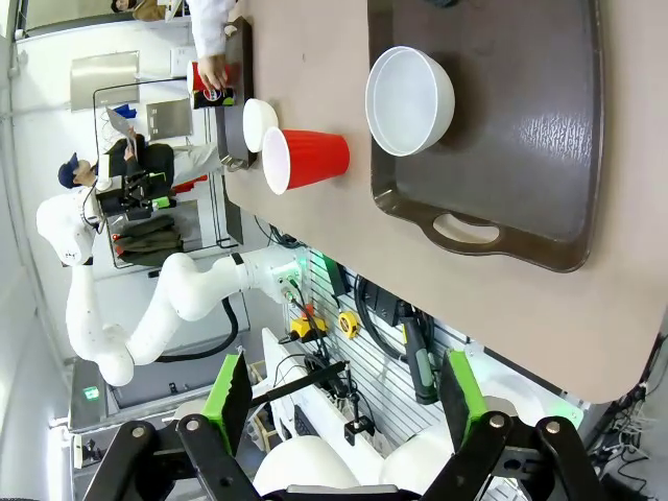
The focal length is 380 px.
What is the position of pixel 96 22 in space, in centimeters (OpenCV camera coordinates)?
(-251.0, -244.6, 278.6)

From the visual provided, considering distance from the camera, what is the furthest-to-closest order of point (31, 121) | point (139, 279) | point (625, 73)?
point (139, 279), point (31, 121), point (625, 73)

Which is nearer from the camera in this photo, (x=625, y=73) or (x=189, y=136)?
(x=625, y=73)

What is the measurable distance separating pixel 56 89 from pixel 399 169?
4.167 metres

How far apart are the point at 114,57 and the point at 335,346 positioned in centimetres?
380.6

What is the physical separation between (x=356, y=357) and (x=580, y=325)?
722 mm

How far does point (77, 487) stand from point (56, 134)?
3.489m

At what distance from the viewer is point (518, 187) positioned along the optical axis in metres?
0.321

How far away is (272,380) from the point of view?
1303 mm

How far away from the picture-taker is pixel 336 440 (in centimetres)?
104.3

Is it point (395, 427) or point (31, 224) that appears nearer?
point (395, 427)

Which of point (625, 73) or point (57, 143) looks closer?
point (625, 73)

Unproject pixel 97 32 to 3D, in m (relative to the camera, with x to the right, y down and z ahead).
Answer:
(-2.487, -2.327, 2.832)

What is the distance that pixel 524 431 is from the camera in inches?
3.56

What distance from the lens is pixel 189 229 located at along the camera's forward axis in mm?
4271

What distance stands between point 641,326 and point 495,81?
0.254 m

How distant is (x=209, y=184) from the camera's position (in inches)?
165.04

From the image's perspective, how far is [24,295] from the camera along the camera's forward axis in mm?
3046

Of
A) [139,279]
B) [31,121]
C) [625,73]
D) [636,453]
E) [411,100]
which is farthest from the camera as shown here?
[139,279]

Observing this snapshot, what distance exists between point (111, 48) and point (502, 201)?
4.193 meters

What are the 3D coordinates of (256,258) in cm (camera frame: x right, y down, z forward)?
(-24.2, -0.1, 109.1)

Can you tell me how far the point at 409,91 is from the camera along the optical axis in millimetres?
395

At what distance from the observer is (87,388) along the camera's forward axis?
367.4 centimetres
